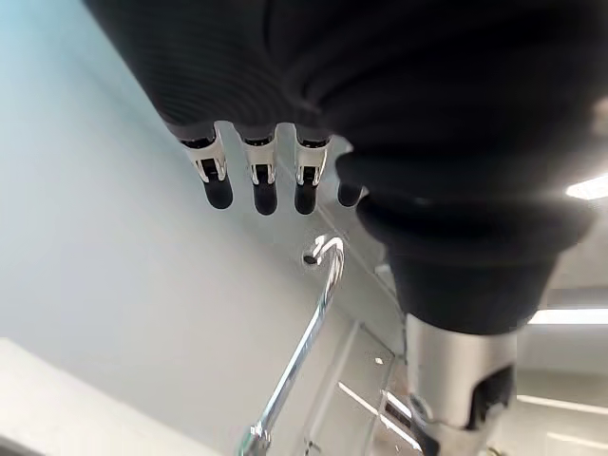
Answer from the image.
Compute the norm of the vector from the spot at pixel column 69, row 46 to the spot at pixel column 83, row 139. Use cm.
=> The estimated distance from the spot at pixel column 83, row 139 to the spot at pixel column 69, row 46 is 35.7 cm.
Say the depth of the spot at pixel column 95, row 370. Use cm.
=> From the lens, the spot at pixel column 95, row 370 is about 95.0 cm away.
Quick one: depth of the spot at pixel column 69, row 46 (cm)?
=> The spot at pixel column 69, row 46 lies at roughly 106.3 cm from the camera.
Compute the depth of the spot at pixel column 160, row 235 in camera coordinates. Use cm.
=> From where the picture was taken, the spot at pixel column 160, row 235 is about 117.8 cm away.
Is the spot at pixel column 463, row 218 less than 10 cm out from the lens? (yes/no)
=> Yes
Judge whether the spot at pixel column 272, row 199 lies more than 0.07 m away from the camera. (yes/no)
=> Yes
